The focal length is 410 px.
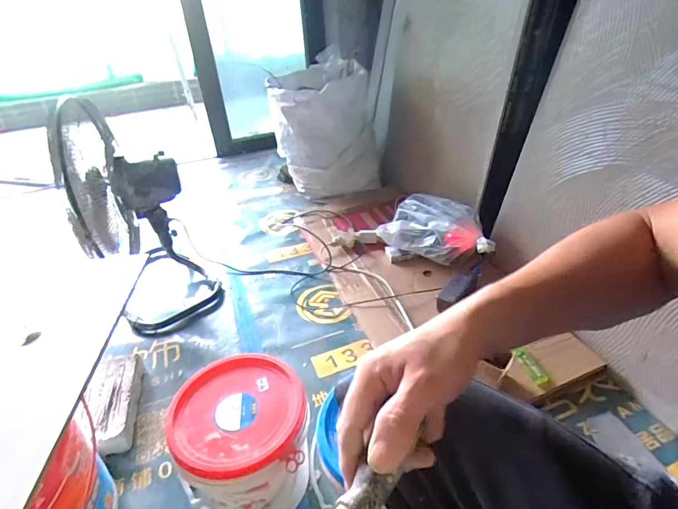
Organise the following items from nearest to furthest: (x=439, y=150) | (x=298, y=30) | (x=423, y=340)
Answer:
(x=423, y=340) < (x=439, y=150) < (x=298, y=30)

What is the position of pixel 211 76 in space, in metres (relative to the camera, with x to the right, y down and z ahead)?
(-0.550, -0.771, 1.793)

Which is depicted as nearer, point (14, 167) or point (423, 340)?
point (423, 340)

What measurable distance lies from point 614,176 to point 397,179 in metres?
0.790

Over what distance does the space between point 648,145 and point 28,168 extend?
7.060 feet

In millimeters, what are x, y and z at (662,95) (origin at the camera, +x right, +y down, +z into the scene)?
(596, -293, 764)

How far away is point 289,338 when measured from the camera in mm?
1030

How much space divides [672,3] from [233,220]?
130.4 centimetres

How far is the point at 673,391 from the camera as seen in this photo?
2.481 feet

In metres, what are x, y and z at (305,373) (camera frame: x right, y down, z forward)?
(-0.075, 0.268, 0.935)

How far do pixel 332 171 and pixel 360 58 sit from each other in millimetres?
690

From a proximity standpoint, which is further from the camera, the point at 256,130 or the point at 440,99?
the point at 256,130

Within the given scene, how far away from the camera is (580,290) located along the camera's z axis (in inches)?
14.27

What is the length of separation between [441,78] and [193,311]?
907mm

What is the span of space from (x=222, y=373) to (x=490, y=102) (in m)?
1.046

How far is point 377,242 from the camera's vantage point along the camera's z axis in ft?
4.244

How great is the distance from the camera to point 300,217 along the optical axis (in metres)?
1.457

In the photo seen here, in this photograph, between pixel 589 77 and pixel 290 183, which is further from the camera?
pixel 290 183

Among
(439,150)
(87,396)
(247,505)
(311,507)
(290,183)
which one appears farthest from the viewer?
(290,183)

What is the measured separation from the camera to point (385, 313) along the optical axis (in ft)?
3.417

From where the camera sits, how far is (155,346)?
1.020 m

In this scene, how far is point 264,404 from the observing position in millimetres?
646

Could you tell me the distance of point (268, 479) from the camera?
593 mm
